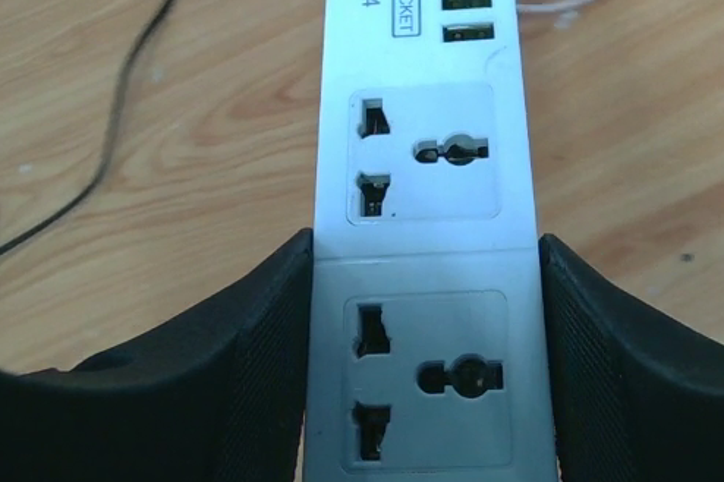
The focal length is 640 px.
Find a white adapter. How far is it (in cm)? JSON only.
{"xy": [427, 424], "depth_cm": 12.2}
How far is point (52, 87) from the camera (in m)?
0.264
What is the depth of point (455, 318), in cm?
12.8
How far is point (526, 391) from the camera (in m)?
0.122
